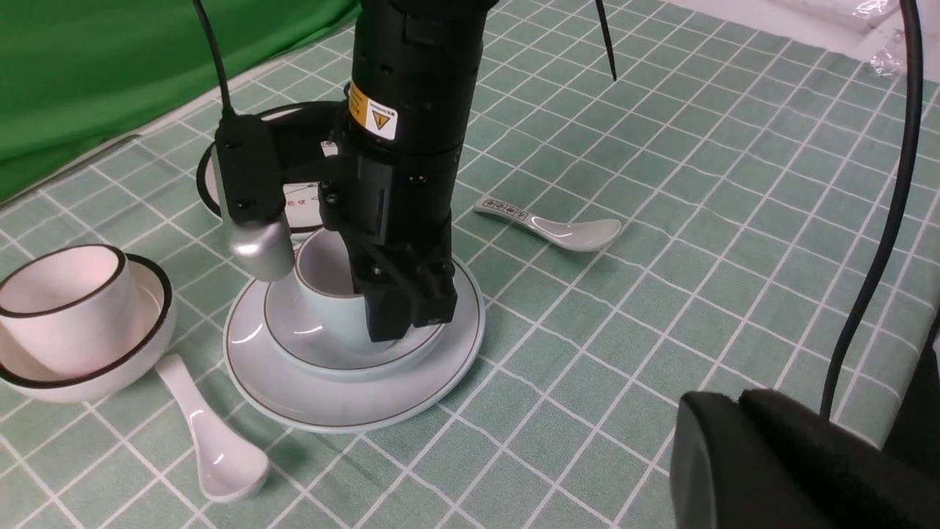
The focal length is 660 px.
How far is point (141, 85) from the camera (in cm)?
65.3
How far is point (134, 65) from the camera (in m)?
0.641
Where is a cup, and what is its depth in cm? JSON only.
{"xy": [70, 333], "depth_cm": 39.2}
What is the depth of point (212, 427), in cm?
42.4
